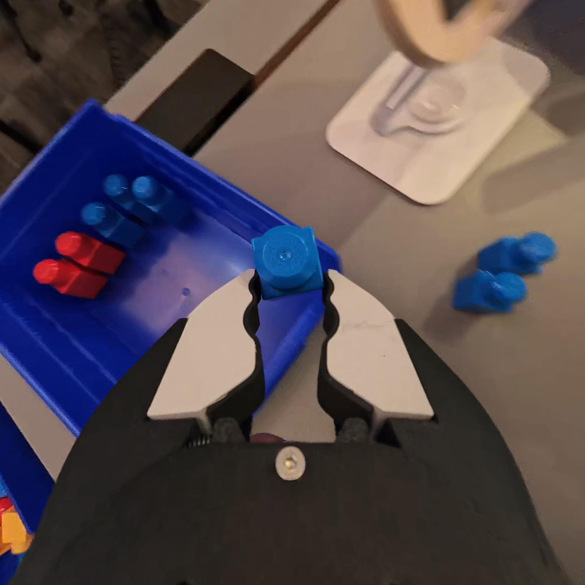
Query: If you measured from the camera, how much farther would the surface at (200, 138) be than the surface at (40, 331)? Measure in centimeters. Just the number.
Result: 10.9
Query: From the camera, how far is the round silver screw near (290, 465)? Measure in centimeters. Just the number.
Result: 5.1
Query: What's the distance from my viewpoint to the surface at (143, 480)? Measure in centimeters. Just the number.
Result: 4.6
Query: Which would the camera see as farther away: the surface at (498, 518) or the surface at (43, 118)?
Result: surface at (43, 118)
